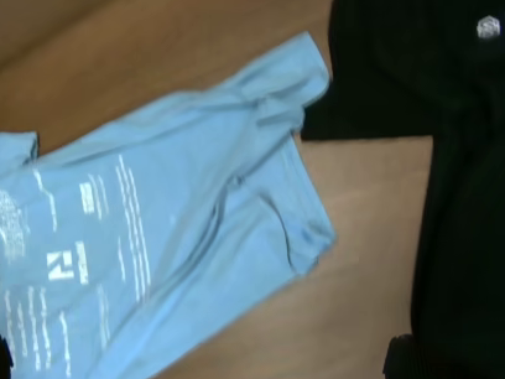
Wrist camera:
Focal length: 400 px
Homework: given the wrist camera view, must the robot's hand move up or down to point directly at the black garment near 493,93?
Answer: Up.
What's the z-distance of the black garment near 493,93 from the camera?
Answer: Roughly 0.385 m.
Is the black garment near 493,93 on the gripper's right or left side?
Answer: Right.
